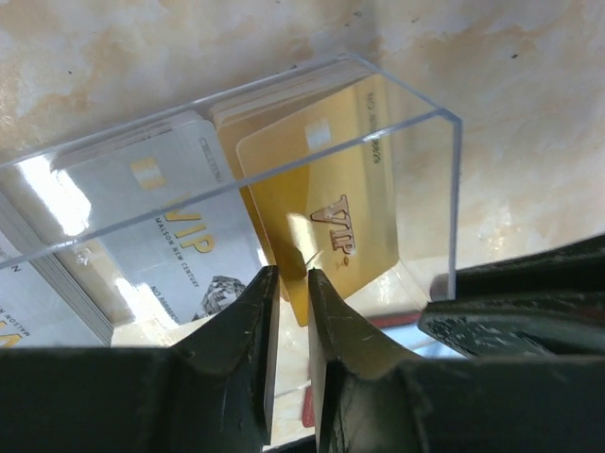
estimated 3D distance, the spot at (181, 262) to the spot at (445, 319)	0.101 metres
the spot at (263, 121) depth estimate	0.126 metres
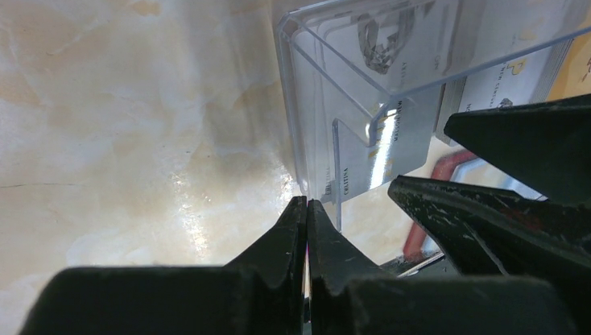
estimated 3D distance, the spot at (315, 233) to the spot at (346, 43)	0.070 metres
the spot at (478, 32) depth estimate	0.150 metres
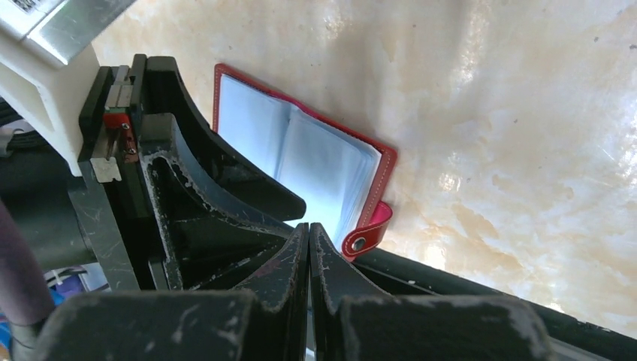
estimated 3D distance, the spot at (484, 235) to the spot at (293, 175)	0.133 metres
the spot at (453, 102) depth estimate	0.172 metres
